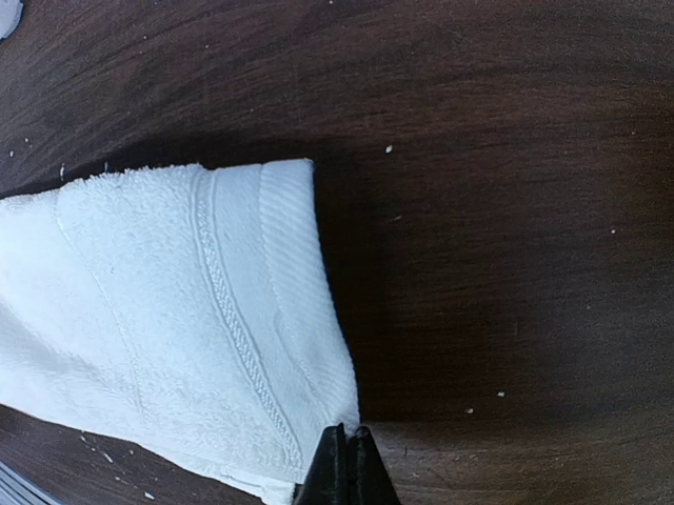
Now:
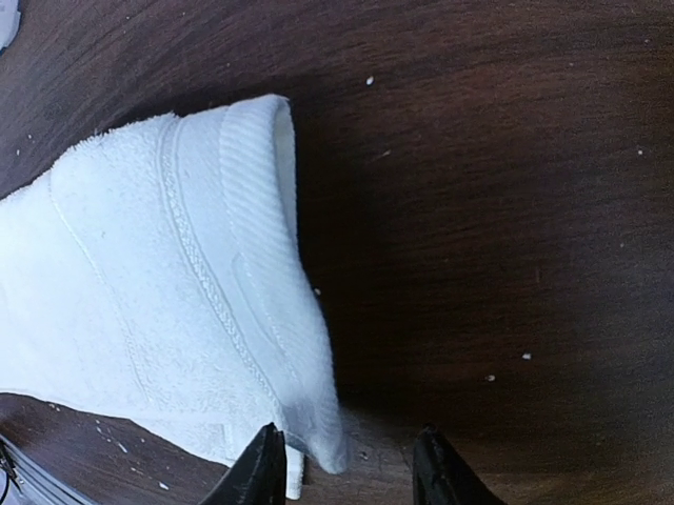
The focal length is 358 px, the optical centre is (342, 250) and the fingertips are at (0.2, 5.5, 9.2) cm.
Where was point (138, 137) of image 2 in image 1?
[167, 190]
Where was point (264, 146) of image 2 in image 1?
[309, 222]
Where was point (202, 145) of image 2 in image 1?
[243, 211]
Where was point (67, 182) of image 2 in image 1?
[77, 214]
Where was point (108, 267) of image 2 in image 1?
[117, 296]
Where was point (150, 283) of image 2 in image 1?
[162, 323]
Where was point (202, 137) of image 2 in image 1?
[241, 202]
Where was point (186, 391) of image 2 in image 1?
[186, 422]
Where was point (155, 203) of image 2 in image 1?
[189, 258]
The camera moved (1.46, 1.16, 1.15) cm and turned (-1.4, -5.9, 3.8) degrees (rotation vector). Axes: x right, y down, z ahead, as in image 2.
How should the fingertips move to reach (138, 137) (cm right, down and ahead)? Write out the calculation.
Same point in image 1: (167, 190)
Lens distortion: too large to triangulate
Depth by eye: about 8.6 cm
Right of the camera: about -5.7 cm
Down from the camera: about -3.2 cm
Offset = (right, down, depth) - fingertips = (-5.7, -3.2, 8.6) - (0.2, 5.5, 9.2) = (-5.9, -8.7, -0.6) cm
Between the fingers? no
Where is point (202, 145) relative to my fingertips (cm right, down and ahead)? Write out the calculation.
Same point in image 1: (243, 211)
Lens distortion: too large to triangulate
Depth by eye: about 7.9 cm
Right of the camera: about -3.4 cm
Down from the camera: about -2.5 cm
Offset = (right, down, depth) - fingertips = (-3.4, -2.5, 7.9) - (0.2, 5.5, 9.2) = (-3.6, -8.0, -1.3) cm
Between the fingers? no
